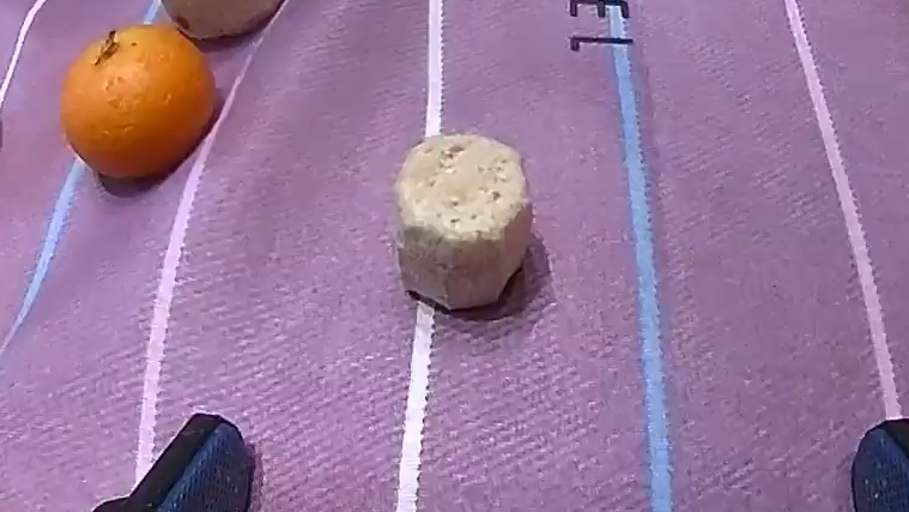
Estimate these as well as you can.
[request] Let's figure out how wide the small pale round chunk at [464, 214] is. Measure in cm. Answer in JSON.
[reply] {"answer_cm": 2.1}
